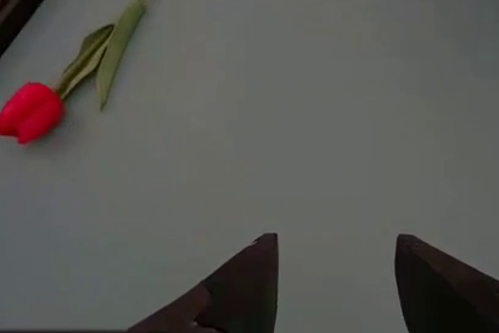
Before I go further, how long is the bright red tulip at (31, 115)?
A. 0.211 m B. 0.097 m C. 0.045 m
C. 0.045 m
